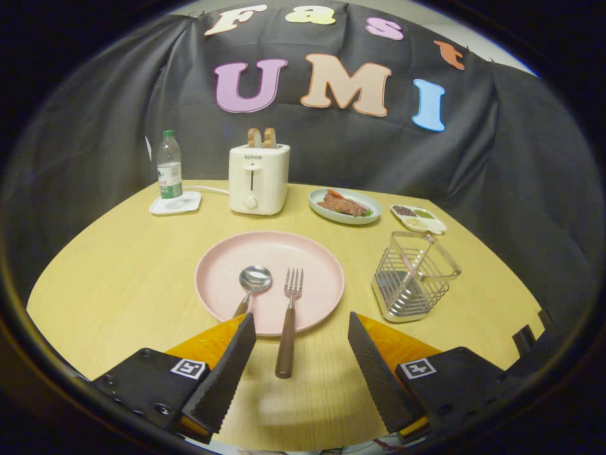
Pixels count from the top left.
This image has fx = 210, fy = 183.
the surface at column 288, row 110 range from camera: 27 inches
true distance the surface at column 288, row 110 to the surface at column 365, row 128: 12 inches
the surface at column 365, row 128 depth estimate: 28 inches
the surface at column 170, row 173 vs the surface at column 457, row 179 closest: the surface at column 170, row 173
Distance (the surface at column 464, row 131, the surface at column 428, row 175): 13 inches
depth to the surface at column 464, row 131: 25 inches
